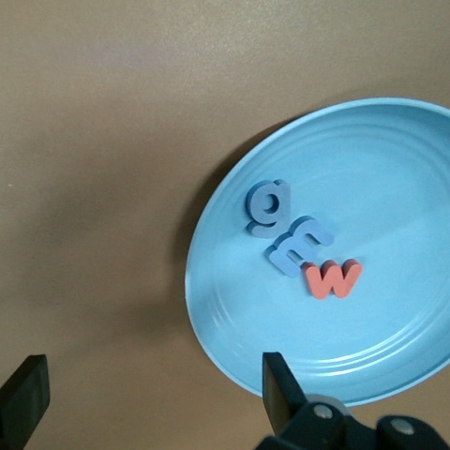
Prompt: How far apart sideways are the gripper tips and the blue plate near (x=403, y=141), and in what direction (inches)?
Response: right: 5.4 in

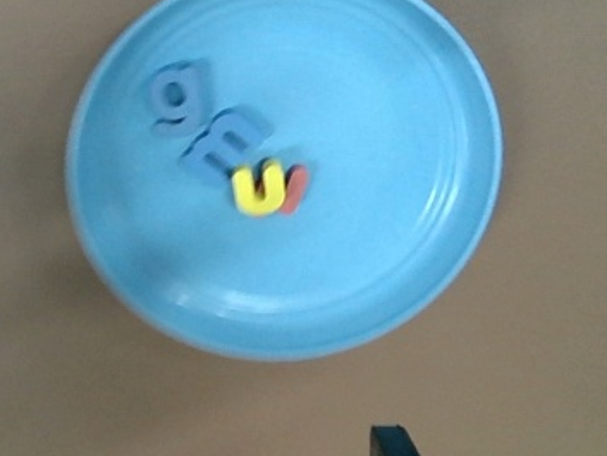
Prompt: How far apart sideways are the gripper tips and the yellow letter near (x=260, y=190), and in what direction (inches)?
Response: right: 1.3 in

